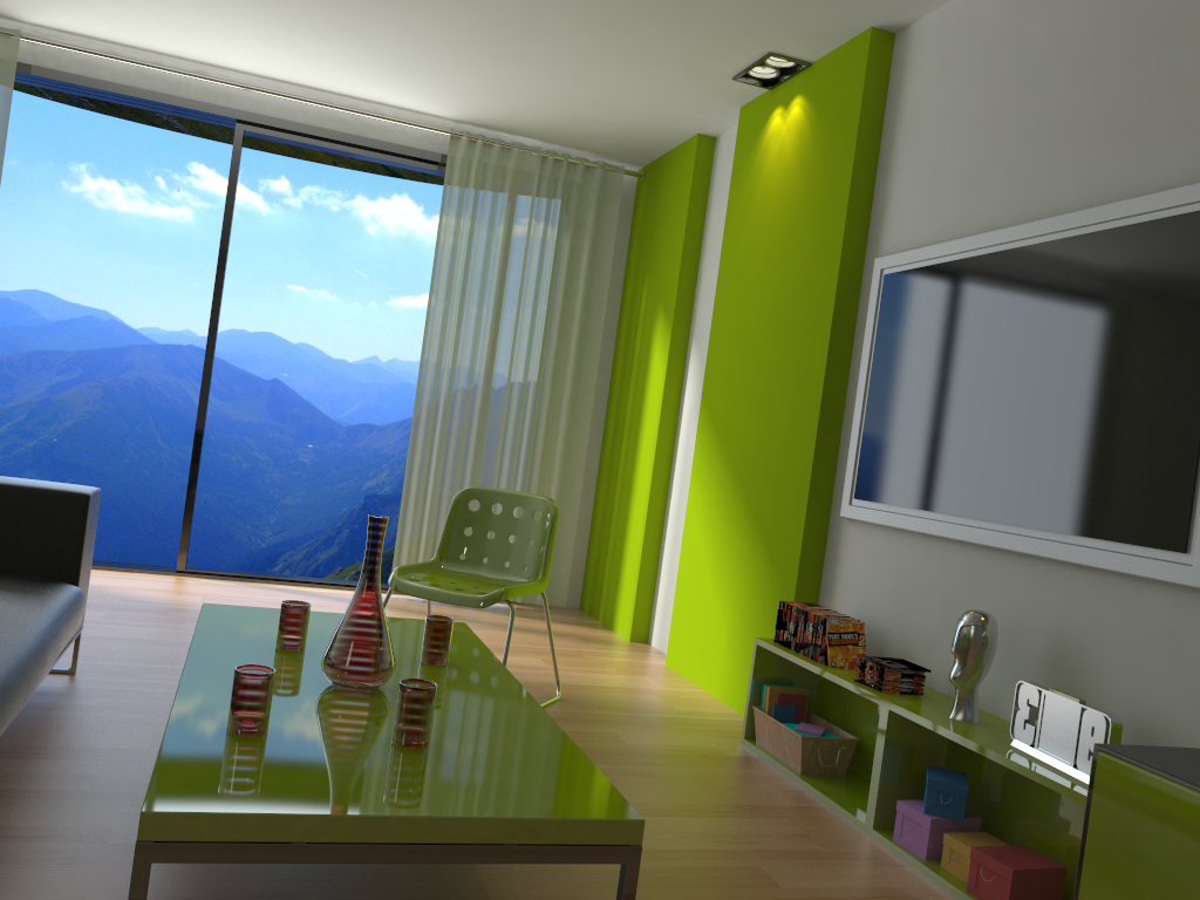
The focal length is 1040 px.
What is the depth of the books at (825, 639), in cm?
348.0
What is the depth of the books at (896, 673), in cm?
309.2
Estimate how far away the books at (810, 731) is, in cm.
343.8
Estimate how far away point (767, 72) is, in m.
4.300
